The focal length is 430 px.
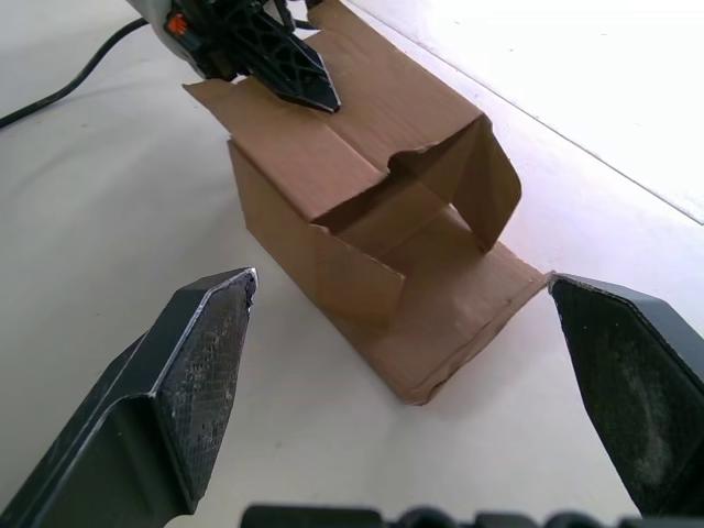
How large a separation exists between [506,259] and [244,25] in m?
0.173

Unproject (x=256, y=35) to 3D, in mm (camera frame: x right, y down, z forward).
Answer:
(-43, -103, 192)

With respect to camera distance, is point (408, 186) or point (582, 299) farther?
point (408, 186)

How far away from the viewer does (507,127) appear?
0.304 meters

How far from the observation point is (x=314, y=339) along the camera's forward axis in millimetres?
198

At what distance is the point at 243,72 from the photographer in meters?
0.205

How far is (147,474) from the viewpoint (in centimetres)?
6.2

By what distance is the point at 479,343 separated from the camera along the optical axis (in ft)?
0.659

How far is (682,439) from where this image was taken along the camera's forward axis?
6.1cm

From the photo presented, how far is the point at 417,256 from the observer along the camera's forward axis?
0.758ft

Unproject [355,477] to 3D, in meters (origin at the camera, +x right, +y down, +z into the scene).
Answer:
(0.001, 0.082, 0.165)

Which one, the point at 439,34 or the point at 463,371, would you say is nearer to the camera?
the point at 463,371

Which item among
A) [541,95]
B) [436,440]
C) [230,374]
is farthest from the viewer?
[541,95]

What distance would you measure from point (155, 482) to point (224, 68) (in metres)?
0.192

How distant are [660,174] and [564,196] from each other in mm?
72

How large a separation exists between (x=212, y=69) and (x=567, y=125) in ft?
0.787

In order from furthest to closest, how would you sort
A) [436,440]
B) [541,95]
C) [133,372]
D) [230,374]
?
[541,95], [436,440], [230,374], [133,372]

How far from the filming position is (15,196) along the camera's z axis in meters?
0.228

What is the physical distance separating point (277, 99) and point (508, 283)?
145mm

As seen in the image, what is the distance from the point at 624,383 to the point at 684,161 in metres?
0.288

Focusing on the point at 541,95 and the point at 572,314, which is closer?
the point at 572,314

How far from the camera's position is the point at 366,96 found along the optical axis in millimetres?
193

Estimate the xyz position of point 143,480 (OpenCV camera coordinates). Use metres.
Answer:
(-0.030, 0.031, 0.061)
